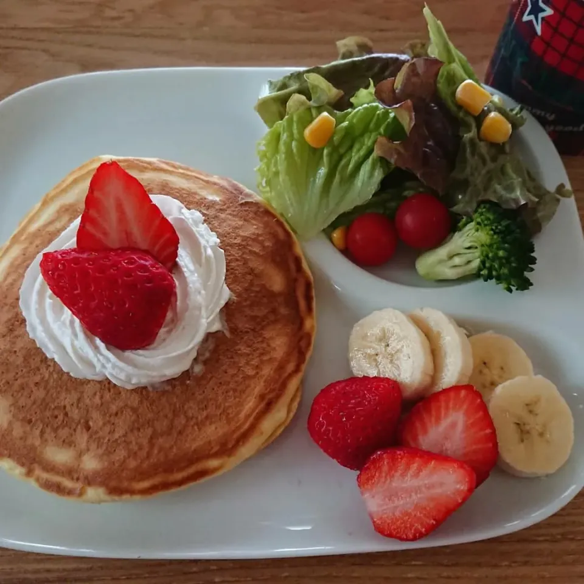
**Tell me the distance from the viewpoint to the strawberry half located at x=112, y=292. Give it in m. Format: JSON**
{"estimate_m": 0.265}

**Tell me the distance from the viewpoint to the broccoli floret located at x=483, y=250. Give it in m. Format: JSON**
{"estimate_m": 0.299}

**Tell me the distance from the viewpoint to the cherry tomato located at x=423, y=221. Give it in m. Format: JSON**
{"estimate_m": 0.312}

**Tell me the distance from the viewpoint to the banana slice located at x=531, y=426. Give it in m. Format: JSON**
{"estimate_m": 0.282}

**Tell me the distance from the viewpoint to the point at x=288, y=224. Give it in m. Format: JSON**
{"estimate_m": 0.318}

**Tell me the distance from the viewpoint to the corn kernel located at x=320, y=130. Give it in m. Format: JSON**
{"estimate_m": 0.313}

